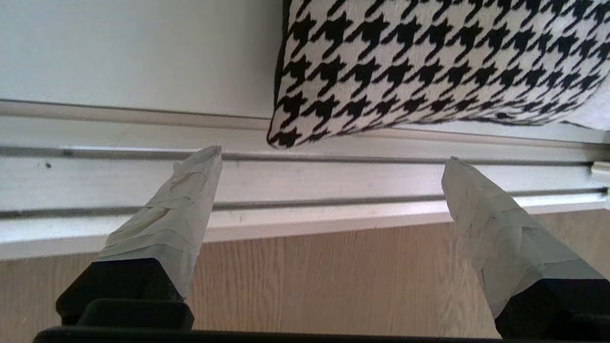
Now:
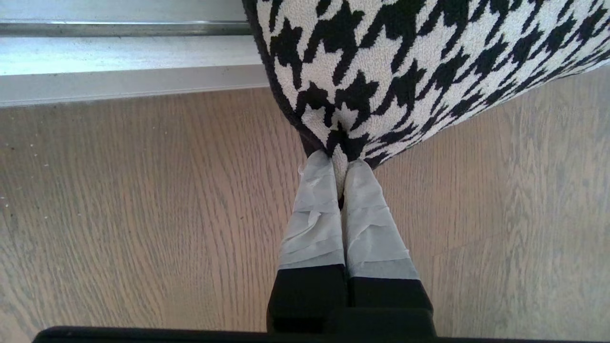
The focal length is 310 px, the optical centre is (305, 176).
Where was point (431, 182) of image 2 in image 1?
[372, 294]
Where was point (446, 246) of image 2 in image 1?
out of view
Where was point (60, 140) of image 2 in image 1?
[52, 258]
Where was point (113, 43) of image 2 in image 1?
[111, 219]
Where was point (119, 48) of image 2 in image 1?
[115, 223]
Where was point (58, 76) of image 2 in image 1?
[63, 240]
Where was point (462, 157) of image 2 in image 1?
[402, 274]
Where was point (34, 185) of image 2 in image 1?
[21, 294]
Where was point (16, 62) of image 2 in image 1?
[34, 235]
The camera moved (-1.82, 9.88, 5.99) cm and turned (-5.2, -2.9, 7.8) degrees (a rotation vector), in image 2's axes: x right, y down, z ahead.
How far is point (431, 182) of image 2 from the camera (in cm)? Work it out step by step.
In image 1: (372, 294)
Lens distortion: small
Without the rotation = (372, 294) rotated by (5.2, 2.9, -7.8) degrees = (400, 253)
Shift in y = 253 - 182 = 71 px
Pixels from centre = 253 - 176 = 77 px
Depth = (focal length * move down - pixels from centre * move ahead) / shift = (310 * 9.88 - 77 * 5.99) / 71 = (3062.8 - 461.23) / 71 = 2601.57 / 71 = 36.6 cm
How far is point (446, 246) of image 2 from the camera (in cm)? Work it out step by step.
In image 1: out of view, so can't triangulate
Depth by eye: about 39.1 cm
